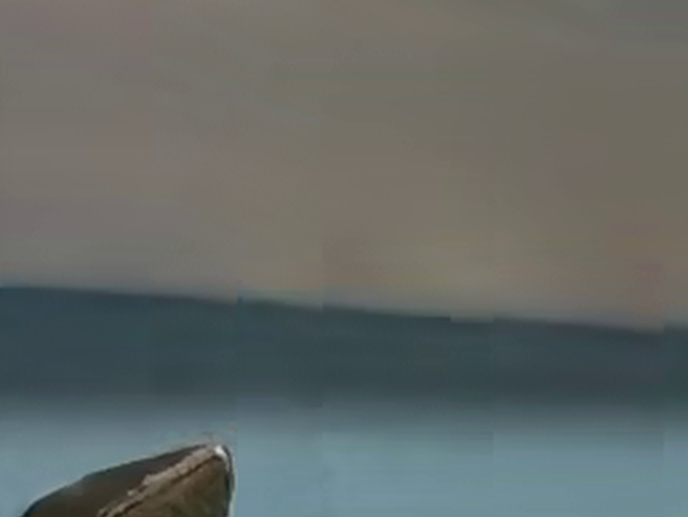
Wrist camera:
Relative to the camera, the surface at [358, 454] sits at a depth of 0.41 m.
In this image, the depth of the surface at [153, 478] is roughly 0.09 m.
The distance from the camera to the surface at [340, 462] is 0.41 m.
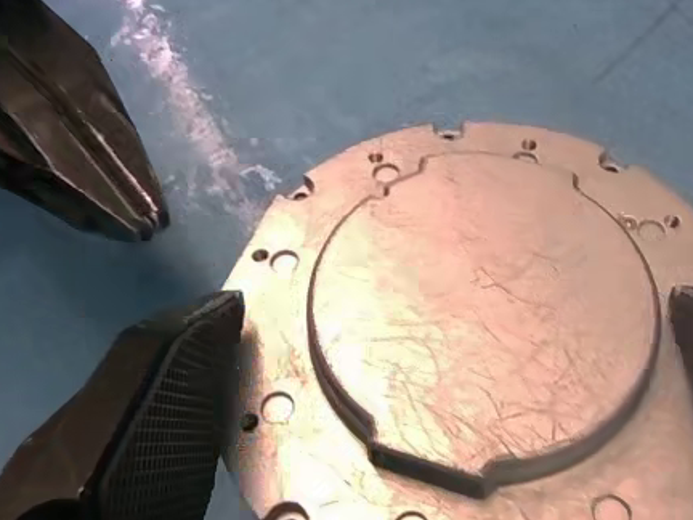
Relative to the camera, the surface at [621, 183] sits at a depth of 0.11 m.
In this image, the depth of the surface at [496, 233] is roughly 0.10 m.
The distance from the camera to the surface at [76, 106] is 0.12 m.
